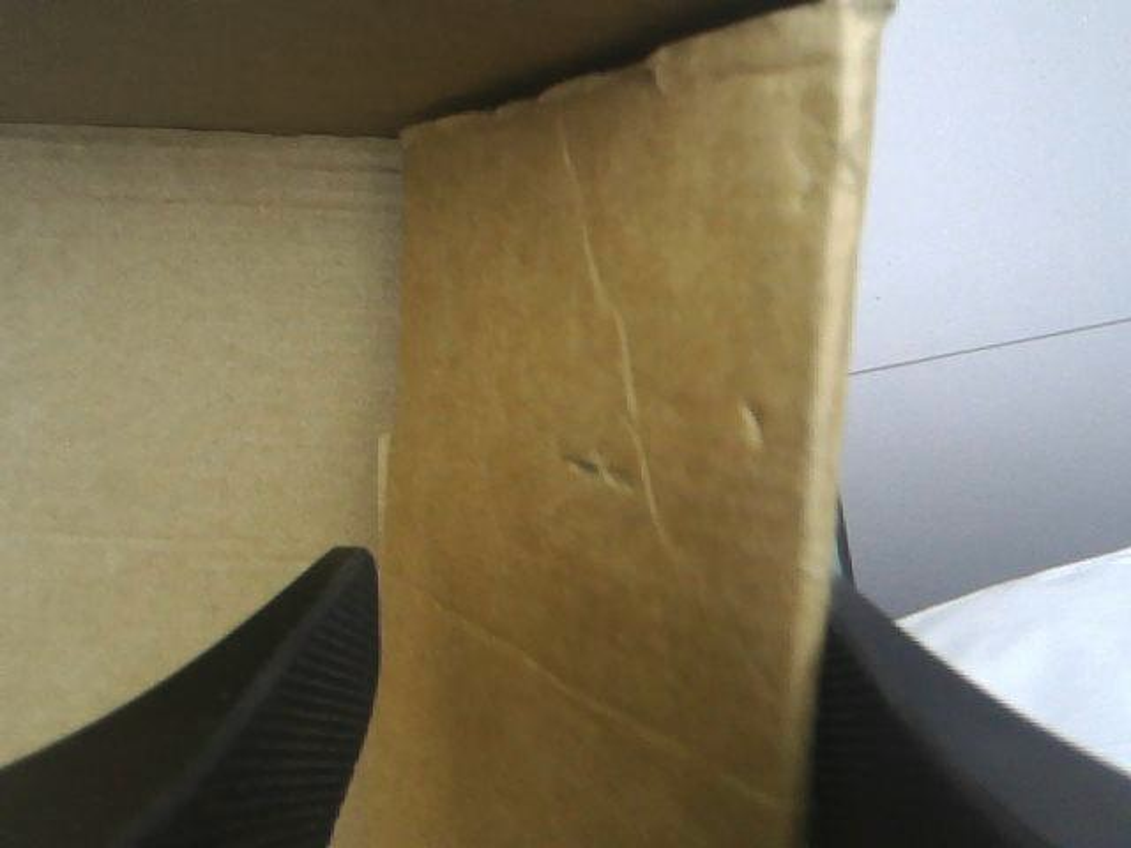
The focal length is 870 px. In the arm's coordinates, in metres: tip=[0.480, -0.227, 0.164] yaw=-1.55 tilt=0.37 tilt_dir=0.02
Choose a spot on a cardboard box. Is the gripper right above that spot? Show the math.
Cardboard box: pixel (630, 239)
Spot straight below the gripper: (573, 612)
Error right in the picture ≈ 0.006 m
Error up in the picture ≈ 0.051 m
Picture right, in the arm's axes = (cos(yaw), sin(yaw)) = (cos(-1.55), sin(-1.55)) = (0.021, -1.000)
Picture up, in the arm's axes = (-sin(yaw), cos(yaw)) = (1.000, 0.021)
Move = error right × picture right + error up × picture up = 0.006 × (0.021, -1.000) + 0.051 × (1.000, 0.021) = (0.051, -0.005) m
Target = tip + move = (0.480, -0.227) + (0.051, -0.005) = (0.531, -0.232) m
Distance to move = √(0.051² + (-0.005)²) = 0.051 m
Lined up (within 0.02 m)? 0.051 ≥ 0.02, so no
